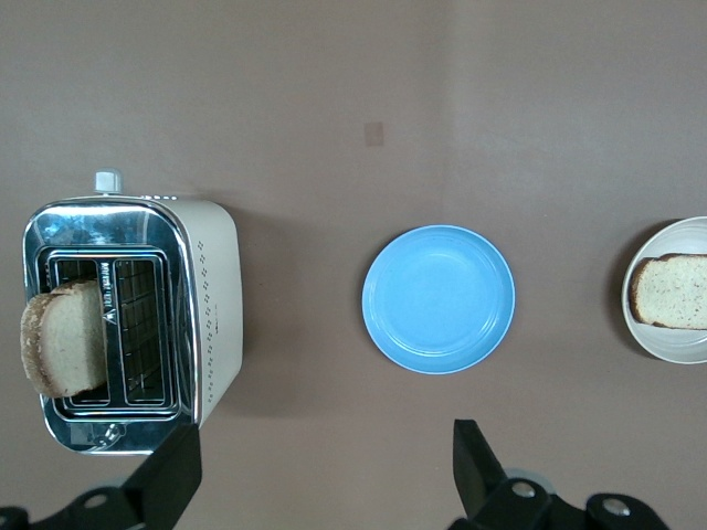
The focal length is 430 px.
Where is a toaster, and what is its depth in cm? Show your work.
Pixel: (160, 254)
Edge pixels: (128, 196), (141, 453)
Size in pixels = √((141 − 128)² + (453 − 196)²) = 257 px
Physical size ≈ 24.7 cm
Depth = focal length × physical size ÷ size in pixels = 430 × 24.7 ÷ 257 = 41.3 cm
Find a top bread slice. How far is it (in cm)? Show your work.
Pixel: (668, 284)
Edge pixels: (668, 254), (668, 327)
Size in pixels = 327 − 254 = 73 px
Physical size ≈ 9.8 cm
Depth = focal length × physical size ÷ size in pixels = 430 × 9.8 ÷ 73 = 57.7 cm
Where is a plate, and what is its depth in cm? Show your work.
Pixel: (438, 304)
Edge pixels: (362, 299), (514, 299)
Size in pixels = 514 − 362 = 152 px
Physical size ≈ 19.7 cm
Depth = focal length × physical size ÷ size in pixels = 430 × 19.7 ÷ 152 = 55.7 cm
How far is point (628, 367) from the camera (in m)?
0.594
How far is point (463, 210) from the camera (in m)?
0.558
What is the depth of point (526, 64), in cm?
53.1
